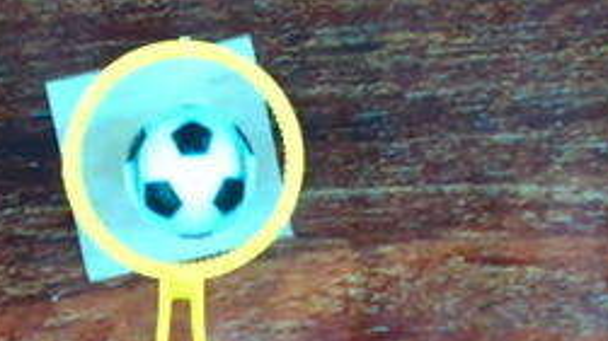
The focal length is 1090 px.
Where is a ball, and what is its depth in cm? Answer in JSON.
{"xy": [190, 168], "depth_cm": 27.8}
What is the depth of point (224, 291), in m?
0.371
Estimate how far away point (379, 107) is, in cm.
37.2
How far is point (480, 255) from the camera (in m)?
0.372
